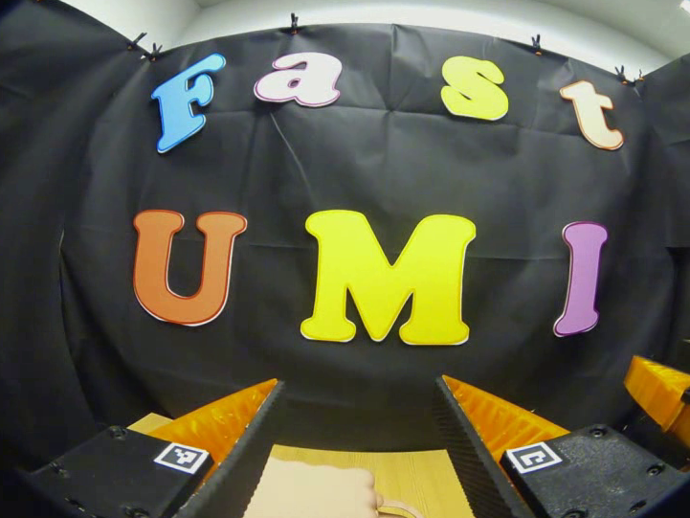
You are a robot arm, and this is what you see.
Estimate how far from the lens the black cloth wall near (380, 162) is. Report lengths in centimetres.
61.9 centimetres
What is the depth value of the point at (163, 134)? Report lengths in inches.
25.8 inches
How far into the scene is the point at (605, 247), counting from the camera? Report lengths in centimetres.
56.0 centimetres
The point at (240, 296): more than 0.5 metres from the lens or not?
yes
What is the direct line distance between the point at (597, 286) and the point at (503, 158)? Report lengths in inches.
17.2 inches
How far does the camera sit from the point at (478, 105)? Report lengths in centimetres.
61.3 centimetres
